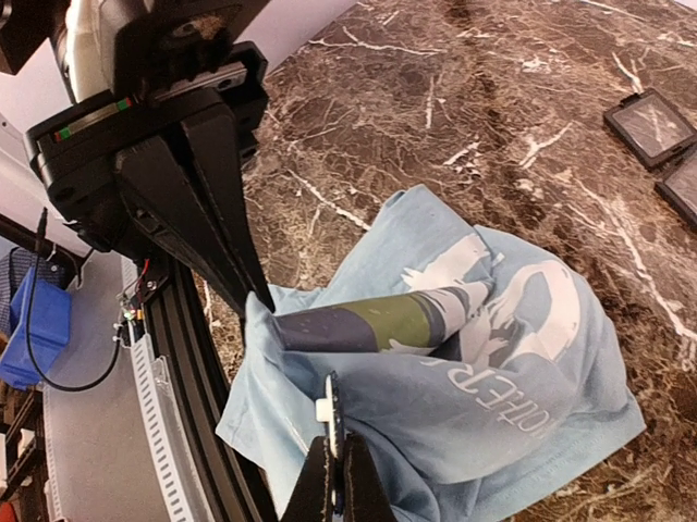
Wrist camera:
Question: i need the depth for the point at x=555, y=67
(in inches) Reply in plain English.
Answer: From the lens, the point at x=555, y=67 is about 12.1 in away.

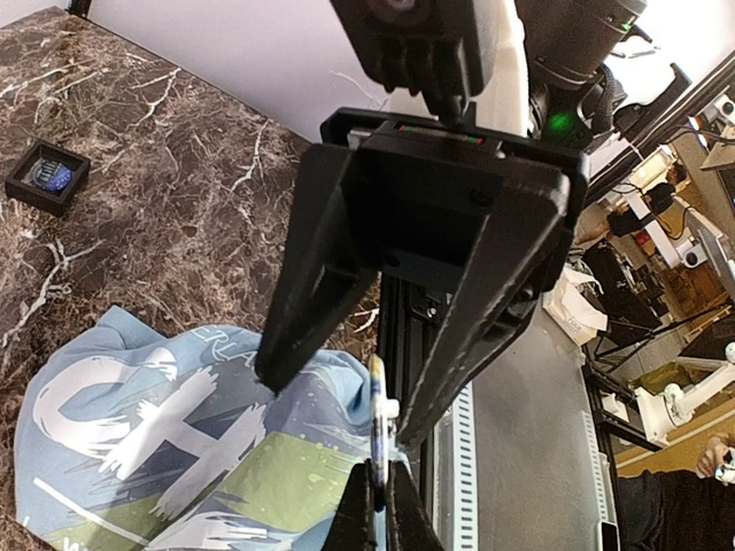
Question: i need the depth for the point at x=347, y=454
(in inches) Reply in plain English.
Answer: From the lens, the point at x=347, y=454 is about 6.7 in away.

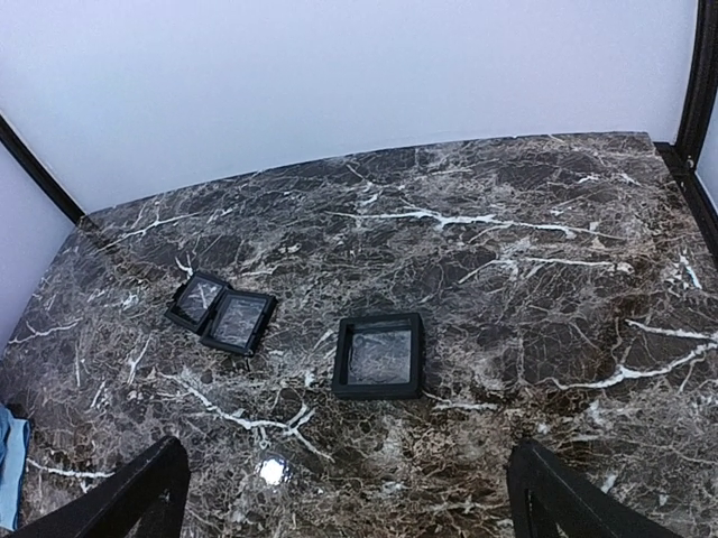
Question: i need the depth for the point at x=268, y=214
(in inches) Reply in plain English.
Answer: From the lens, the point at x=268, y=214 is about 19.4 in away.

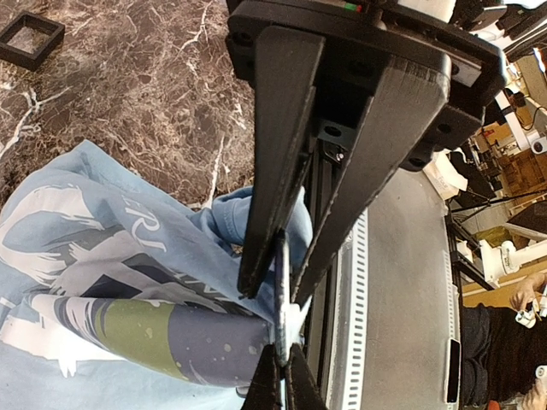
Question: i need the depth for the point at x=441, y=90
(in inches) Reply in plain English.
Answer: From the lens, the point at x=441, y=90 is about 2.6 in away.

